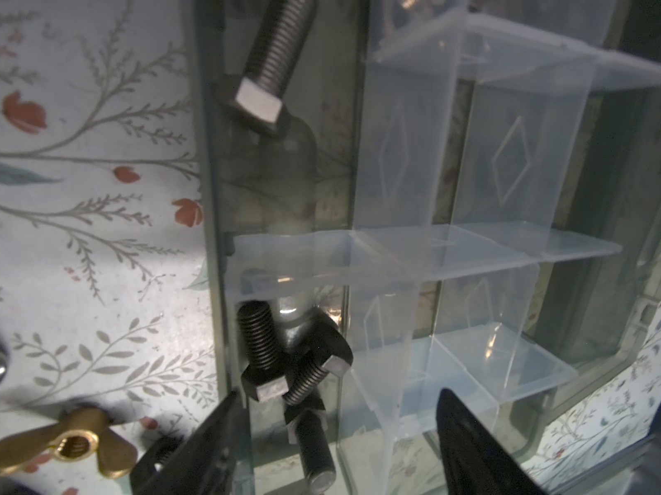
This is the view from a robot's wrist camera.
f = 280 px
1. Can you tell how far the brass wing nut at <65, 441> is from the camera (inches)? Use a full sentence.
Relative to the camera, the brass wing nut at <65, 441> sits at a depth of 5.0 inches.
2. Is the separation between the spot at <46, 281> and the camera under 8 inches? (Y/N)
Y.
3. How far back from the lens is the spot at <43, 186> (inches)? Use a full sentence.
The spot at <43, 186> appears at a camera distance of 4.1 inches.
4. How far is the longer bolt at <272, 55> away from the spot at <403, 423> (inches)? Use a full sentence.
The direct distance between the longer bolt at <272, 55> and the spot at <403, 423> works out to 6.0 inches.
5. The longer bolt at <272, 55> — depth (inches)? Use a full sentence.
From where the picture was taken, the longer bolt at <272, 55> is about 3.9 inches away.
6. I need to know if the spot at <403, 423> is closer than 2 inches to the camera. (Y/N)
N.
